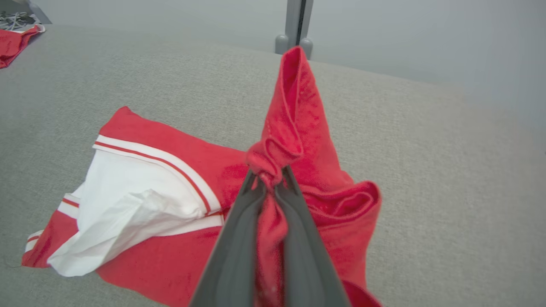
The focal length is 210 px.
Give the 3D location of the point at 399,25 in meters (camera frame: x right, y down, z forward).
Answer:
(0.309, -0.301, 0.492)

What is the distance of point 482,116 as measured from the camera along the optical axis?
0.995 ft

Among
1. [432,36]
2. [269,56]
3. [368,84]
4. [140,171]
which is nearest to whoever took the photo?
[140,171]

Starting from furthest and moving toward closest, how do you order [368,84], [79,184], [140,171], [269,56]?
1. [269,56]
2. [368,84]
3. [79,184]
4. [140,171]

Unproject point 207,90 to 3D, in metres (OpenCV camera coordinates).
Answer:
(-0.091, -0.085, 0.297)

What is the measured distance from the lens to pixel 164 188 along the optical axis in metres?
0.19

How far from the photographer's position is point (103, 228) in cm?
17.1

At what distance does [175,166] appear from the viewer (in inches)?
7.83

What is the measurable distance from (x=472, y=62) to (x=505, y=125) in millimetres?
319

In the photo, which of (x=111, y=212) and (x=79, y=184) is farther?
(x=79, y=184)

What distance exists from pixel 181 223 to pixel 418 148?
28.3 cm

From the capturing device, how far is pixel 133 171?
196 millimetres

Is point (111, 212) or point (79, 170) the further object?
point (79, 170)

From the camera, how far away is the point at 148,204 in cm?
17.3

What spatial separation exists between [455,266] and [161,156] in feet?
0.99

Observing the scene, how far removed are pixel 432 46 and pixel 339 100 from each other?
0.42 m

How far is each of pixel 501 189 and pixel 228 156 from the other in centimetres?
32.0

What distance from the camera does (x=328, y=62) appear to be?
62.2 cm

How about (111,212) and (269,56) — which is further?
(269,56)

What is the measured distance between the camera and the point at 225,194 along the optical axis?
0.19 meters

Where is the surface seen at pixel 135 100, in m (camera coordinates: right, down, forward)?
(-0.187, -0.068, 0.282)

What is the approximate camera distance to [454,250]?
196 mm

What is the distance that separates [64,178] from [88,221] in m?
0.09
